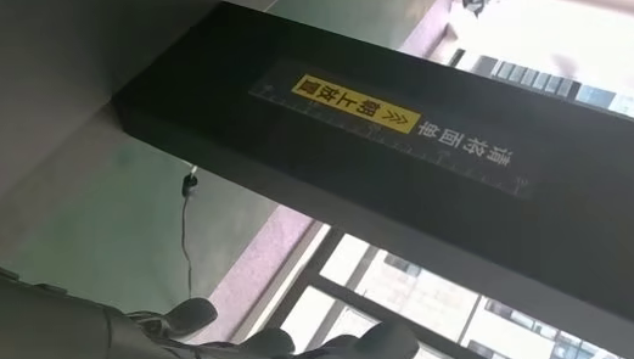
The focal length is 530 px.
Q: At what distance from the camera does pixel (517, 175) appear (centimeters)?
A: about 28.6 centimeters
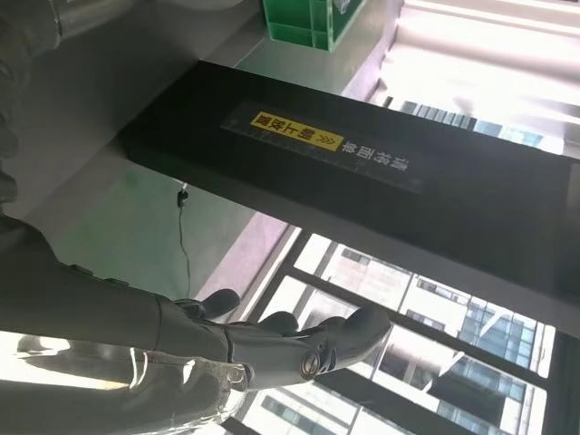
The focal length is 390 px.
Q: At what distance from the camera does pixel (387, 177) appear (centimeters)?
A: about 29.2 centimeters
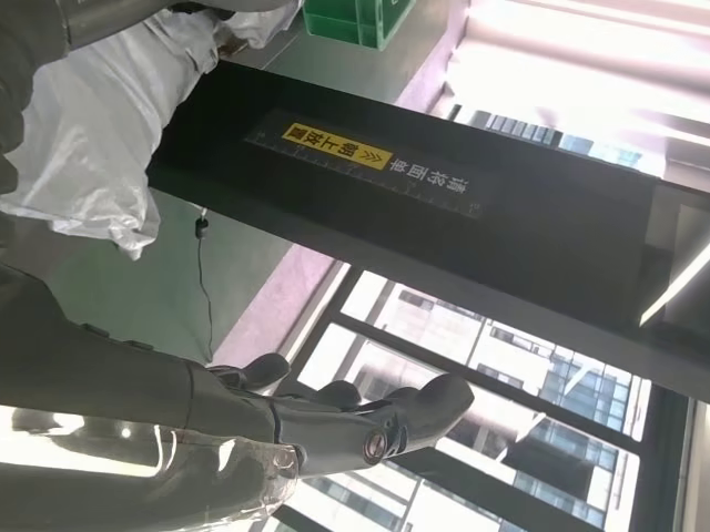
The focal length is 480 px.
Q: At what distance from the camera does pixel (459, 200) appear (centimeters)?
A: about 30.2 centimeters
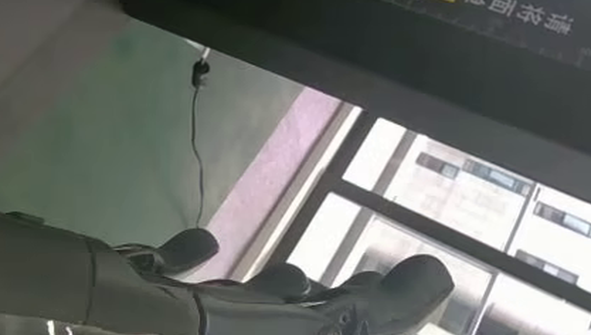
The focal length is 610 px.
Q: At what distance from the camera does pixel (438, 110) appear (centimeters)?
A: about 28.7 centimeters
